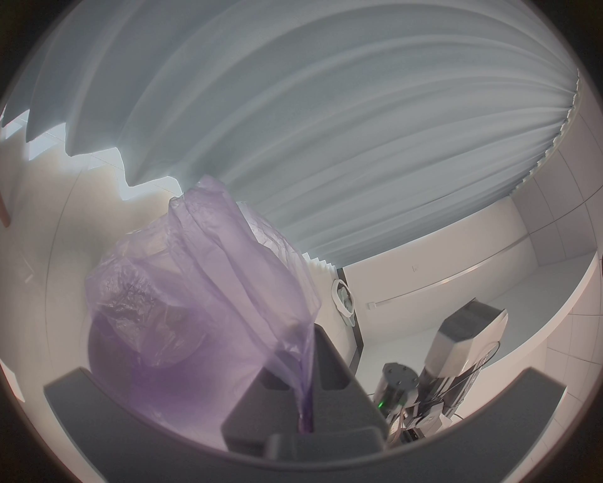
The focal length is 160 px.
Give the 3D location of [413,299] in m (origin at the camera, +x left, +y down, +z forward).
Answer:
(-1.322, 0.670, 1.624)

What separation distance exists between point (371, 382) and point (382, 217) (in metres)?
1.23

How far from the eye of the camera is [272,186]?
21.51 inches

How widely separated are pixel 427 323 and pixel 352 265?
46.67 inches

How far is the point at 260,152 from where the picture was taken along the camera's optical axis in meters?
0.36

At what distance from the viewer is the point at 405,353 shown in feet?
3.98

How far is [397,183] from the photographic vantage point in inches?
26.70

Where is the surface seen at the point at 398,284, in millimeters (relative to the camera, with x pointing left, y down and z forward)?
(-1162, 502, 1733)

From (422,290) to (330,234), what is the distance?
150.7 centimetres

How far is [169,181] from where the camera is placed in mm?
432

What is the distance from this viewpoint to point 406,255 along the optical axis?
1.75 meters

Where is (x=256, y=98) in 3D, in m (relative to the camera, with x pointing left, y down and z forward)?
(0.108, -0.344, 0.302)

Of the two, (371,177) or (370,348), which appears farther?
(370,348)

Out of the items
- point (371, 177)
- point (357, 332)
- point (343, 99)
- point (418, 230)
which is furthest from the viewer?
point (357, 332)

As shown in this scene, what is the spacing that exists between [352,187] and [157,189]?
2.363 ft

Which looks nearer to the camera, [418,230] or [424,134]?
[424,134]

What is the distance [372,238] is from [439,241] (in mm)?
1113

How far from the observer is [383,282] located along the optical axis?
5.950ft

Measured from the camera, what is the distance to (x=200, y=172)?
0.42m

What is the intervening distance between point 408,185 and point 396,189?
7.2 cm

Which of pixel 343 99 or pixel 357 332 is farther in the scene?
pixel 357 332

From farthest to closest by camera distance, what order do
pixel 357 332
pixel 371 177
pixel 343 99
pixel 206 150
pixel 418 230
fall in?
pixel 357 332
pixel 418 230
pixel 371 177
pixel 206 150
pixel 343 99

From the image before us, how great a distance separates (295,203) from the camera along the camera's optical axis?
0.69 metres
